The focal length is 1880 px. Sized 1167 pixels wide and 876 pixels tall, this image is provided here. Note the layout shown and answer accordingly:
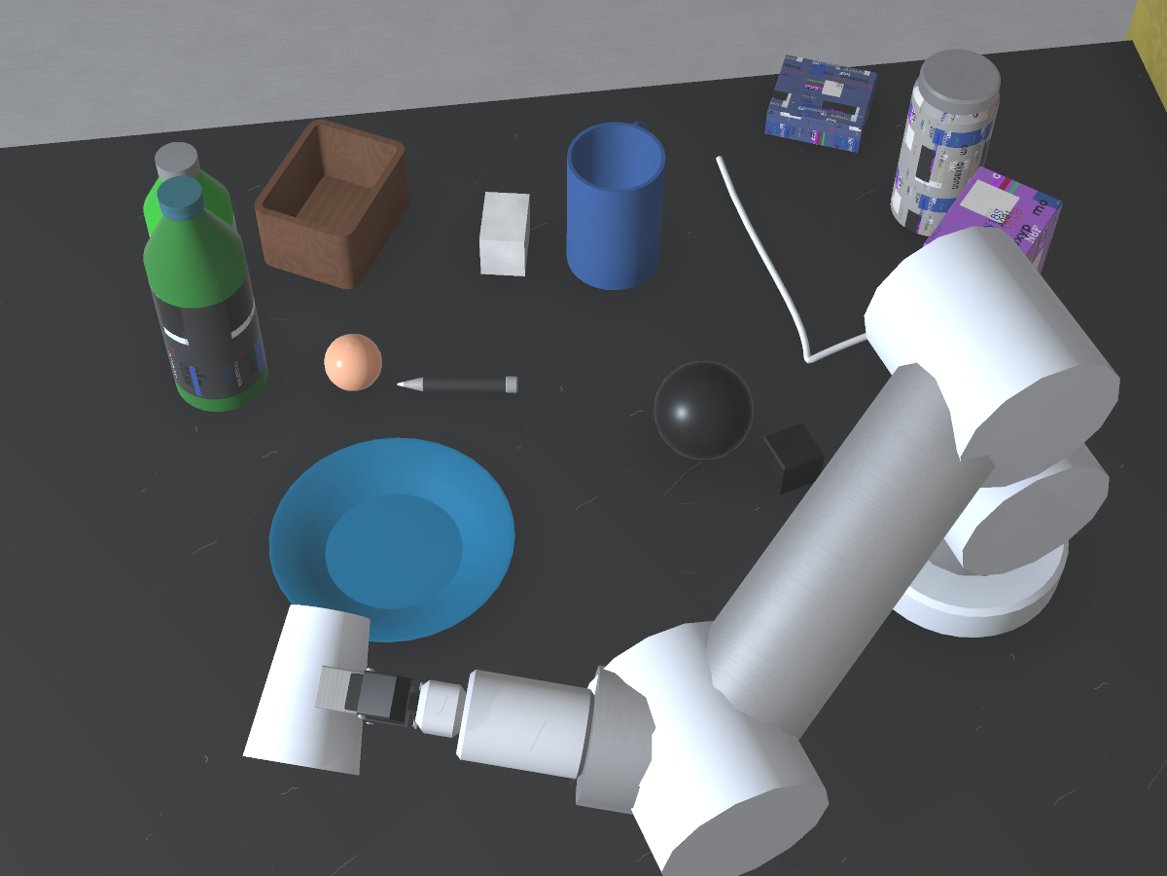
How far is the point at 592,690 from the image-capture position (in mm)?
1123

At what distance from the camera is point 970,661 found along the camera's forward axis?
4.199ft

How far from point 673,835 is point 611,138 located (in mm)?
594

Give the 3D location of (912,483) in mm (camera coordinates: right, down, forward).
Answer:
(192, 26, 1095)

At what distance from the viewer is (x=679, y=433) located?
1.336m

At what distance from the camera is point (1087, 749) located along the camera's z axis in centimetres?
124.0

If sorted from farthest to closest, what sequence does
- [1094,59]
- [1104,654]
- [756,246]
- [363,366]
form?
[1094,59]
[756,246]
[363,366]
[1104,654]

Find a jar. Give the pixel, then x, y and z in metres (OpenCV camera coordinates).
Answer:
(944,135), at (0.273, -0.228, 1.420)

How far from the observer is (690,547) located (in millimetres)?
1333

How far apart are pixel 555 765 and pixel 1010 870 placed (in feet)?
1.019

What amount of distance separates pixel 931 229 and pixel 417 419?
1.446ft

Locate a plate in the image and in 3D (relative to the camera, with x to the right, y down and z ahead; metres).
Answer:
(394,536), at (-0.134, 0.070, 1.331)

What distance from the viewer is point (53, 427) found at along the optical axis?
4.564ft

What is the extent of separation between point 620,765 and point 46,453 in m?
0.539

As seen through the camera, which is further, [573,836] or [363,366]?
[363,366]

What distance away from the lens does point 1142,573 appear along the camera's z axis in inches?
52.11

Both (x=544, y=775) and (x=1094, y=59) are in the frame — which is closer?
(x=544, y=775)

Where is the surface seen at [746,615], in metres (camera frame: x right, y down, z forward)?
(0.096, 0.104, 1.102)

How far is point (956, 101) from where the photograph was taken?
139.6 centimetres
